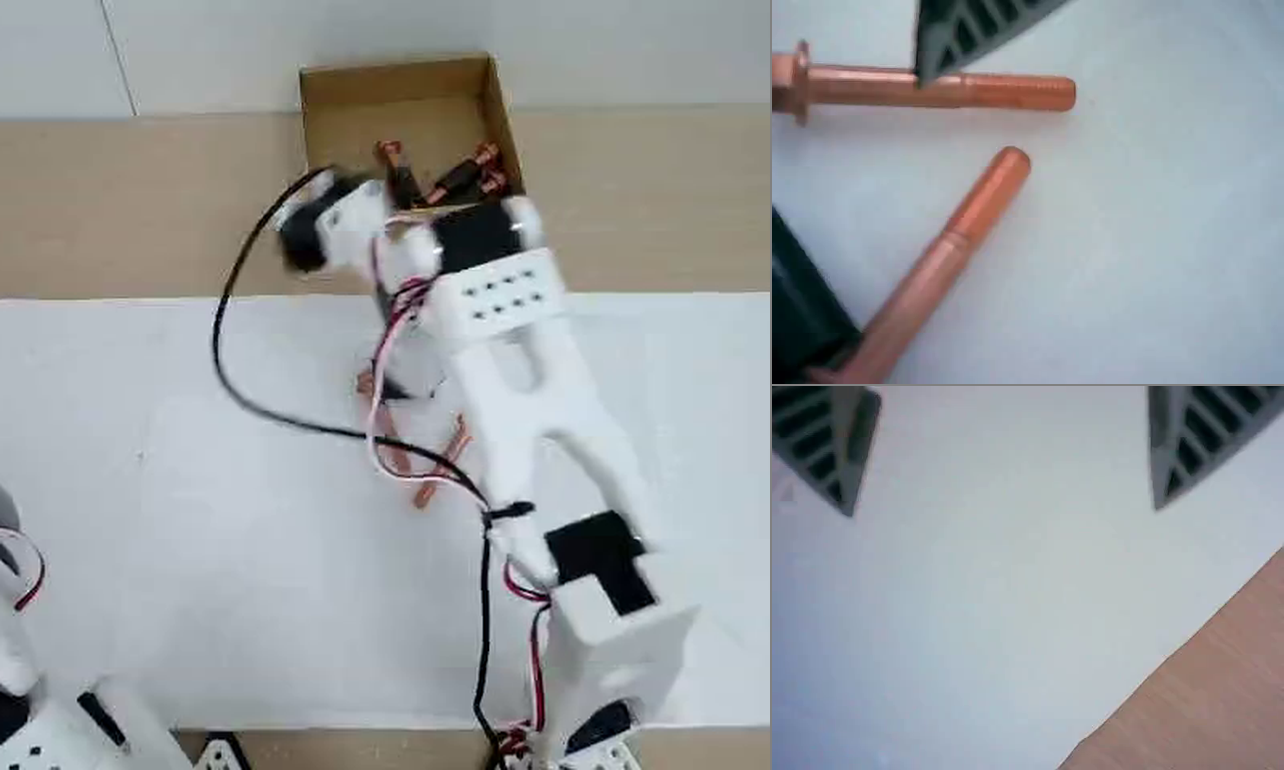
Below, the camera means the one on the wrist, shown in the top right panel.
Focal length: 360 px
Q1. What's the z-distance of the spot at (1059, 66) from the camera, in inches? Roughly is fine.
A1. Roughly 7in.

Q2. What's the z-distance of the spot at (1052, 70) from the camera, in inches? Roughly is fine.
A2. Roughly 7in.

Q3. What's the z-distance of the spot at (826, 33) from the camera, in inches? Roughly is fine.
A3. Roughly 7in.

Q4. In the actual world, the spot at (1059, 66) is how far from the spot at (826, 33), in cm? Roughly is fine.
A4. They're about 11cm apart.

